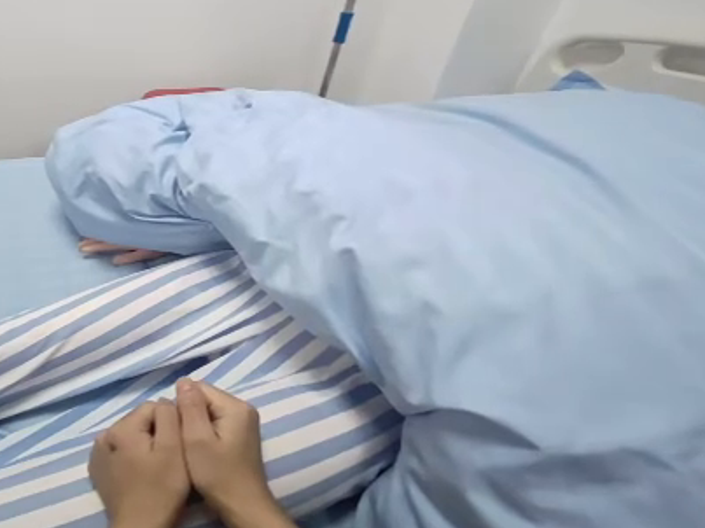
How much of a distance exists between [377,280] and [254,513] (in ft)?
0.703

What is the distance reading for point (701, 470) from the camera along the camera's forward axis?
1.350 ft

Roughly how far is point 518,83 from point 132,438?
1.639m

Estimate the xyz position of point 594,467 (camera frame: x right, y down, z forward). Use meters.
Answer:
(0.122, 0.141, 0.402)

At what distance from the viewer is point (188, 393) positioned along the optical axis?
1.416 ft

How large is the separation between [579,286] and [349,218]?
162 millimetres

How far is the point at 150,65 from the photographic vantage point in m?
1.161

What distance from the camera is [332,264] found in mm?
472

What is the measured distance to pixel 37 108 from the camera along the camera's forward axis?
1080 millimetres

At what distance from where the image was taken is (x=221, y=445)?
414mm

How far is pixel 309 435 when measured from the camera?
0.506m

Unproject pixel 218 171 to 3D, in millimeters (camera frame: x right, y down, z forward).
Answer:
(-135, -125, 549)

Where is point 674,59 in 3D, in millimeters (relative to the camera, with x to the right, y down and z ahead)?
(693, -617, 1384)

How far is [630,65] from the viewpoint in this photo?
1.368 meters

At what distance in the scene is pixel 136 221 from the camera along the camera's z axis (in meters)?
0.662

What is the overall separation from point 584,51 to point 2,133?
1418mm
